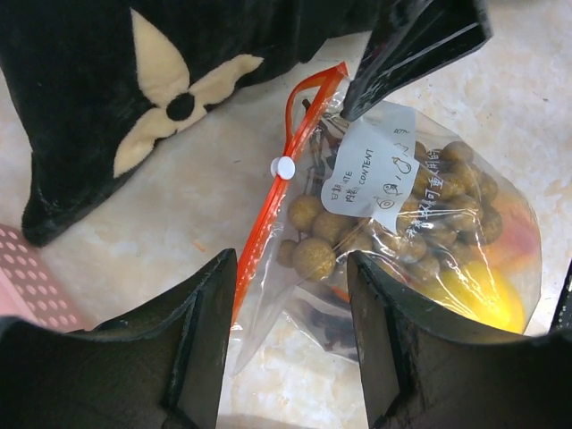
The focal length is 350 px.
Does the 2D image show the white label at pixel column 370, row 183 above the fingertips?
yes
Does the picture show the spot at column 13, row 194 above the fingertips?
yes
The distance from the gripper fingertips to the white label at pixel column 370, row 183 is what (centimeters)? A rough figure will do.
9 centimeters
